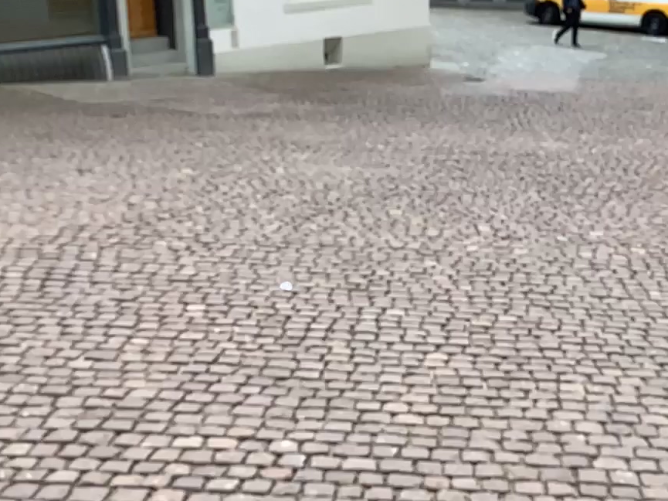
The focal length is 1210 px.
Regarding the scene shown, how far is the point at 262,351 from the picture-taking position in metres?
4.86

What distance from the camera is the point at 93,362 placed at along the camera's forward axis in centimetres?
465

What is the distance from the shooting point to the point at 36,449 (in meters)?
3.80

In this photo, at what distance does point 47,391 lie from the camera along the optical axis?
170 inches

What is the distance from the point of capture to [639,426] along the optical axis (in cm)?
410

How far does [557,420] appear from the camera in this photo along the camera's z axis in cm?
415

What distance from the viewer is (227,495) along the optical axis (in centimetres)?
350

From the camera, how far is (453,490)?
141 inches
